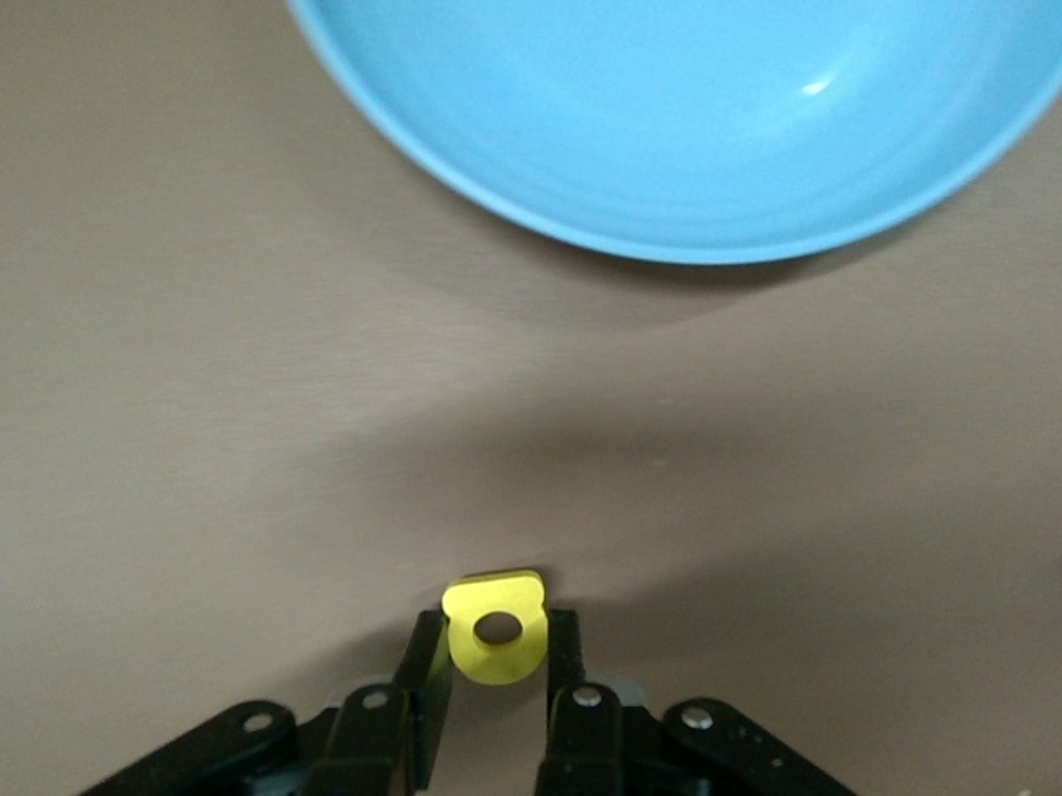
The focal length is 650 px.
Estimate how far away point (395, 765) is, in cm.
9.6
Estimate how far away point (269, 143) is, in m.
0.165
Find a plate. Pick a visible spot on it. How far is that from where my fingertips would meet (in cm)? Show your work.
Where the fingertips would meet: at (495, 648), depth ~ 16.4 cm
Plate: at (669, 131), depth ~ 16.6 cm
Ahead = object depth - fingertip depth = 16.6 - 16.4 = 0.2 cm
Right of the fingertips ~ 4.5 cm
Down from the fingertips ~ -13.3 cm
Total distance = sqrt(ahead**2 + right**2 + down**2) = sqrt(0.2**2 + 4.5**2 + (-13.3)**2) = 14.0 cm
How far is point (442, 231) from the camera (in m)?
0.166
